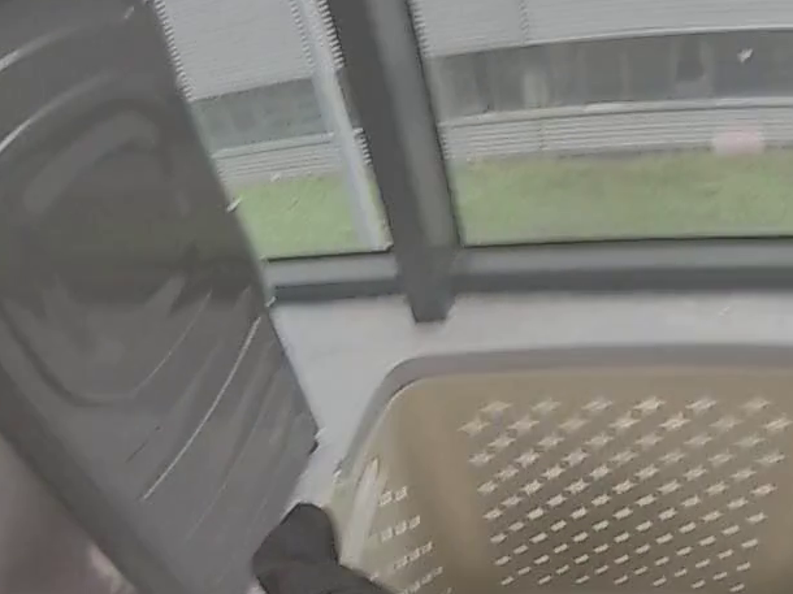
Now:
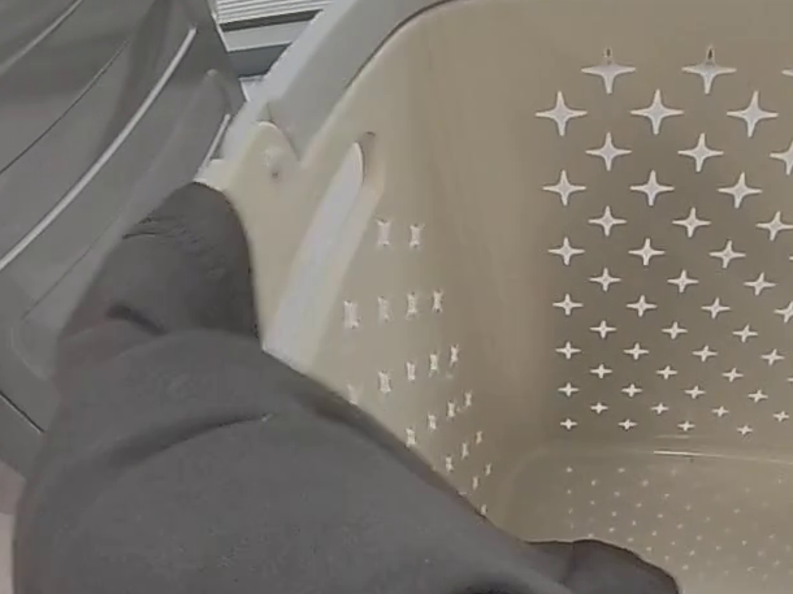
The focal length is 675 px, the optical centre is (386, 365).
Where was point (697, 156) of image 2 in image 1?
[549, 442]
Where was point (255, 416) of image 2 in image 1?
[343, 588]
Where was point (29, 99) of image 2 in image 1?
[172, 383]
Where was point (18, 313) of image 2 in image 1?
[165, 513]
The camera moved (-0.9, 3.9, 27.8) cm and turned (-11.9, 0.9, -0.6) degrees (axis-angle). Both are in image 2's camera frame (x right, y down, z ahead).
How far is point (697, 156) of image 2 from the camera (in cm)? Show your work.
Same point in image 1: (549, 442)
Lens distortion: too large to triangulate
Estimated depth: about 26.8 cm
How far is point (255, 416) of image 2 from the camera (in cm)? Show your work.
Same point in image 1: (343, 588)
Lens distortion: small
Corrected for the turn = (343, 588) rotated by (11.9, -0.9, 0.6) degrees = (333, 440)
Disparity in x = 333 - 255 = 78 px
Pixels from centre = 333 - 386 = -53 px
Depth = (focal length * move right - pixels from centre * move ahead) / disparity = (675 * (-0.9) - (-53) * 27.8) / 78 = (-607.5 - (-1473.4)) / 78 = 865.9 / 78 = 11.1 cm
